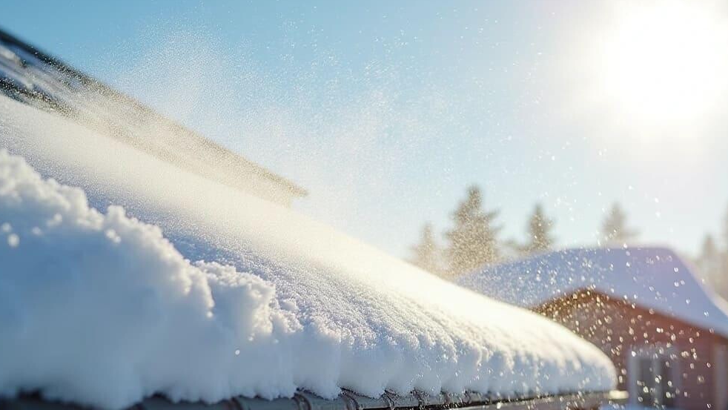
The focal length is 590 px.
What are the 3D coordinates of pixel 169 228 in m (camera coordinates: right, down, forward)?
(-0.81, 0.10, 2.51)

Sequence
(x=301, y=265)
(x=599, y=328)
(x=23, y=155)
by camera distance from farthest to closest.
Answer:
(x=599, y=328), (x=301, y=265), (x=23, y=155)

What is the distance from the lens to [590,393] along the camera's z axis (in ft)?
20.8

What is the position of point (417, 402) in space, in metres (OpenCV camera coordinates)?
(0.26, 0.94, 2.79)

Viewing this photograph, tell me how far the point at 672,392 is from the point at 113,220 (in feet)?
66.1

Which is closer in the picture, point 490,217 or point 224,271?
point 224,271

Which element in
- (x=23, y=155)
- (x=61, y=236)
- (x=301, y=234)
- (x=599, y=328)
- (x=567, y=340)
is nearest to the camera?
(x=61, y=236)

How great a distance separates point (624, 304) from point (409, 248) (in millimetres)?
16012

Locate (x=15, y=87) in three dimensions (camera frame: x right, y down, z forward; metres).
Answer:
(-2.74, -0.92, 4.86)

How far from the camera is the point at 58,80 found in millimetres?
5957

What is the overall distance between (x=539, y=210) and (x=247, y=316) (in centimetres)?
3607

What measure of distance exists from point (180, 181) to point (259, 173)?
3731 mm

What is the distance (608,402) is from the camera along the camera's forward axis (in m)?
7.14

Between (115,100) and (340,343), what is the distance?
5193mm

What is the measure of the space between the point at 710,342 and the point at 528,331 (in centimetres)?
1650

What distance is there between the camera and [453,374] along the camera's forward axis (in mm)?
3136

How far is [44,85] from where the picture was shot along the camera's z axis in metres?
5.46

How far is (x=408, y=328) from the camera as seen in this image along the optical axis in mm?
2892

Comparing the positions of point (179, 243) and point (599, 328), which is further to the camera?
point (599, 328)

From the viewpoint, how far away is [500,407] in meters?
3.89

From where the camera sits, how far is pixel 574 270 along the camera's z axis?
74.3 ft

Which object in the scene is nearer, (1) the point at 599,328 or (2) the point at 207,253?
(2) the point at 207,253

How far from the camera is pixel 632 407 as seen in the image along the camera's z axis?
17575 millimetres
